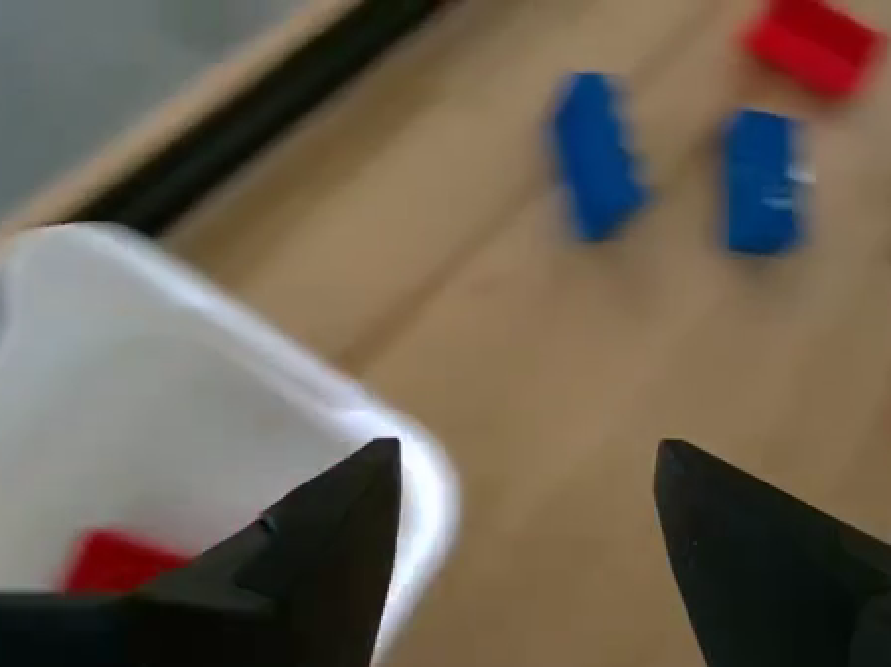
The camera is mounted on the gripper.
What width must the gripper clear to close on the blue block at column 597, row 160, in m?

Close to 0.031 m.

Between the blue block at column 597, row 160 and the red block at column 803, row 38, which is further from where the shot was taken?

That would be the red block.

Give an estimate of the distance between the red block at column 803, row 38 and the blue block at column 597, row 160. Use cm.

Straight line: 14.6 cm.

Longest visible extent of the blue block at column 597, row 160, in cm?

Estimated 6.7 cm.

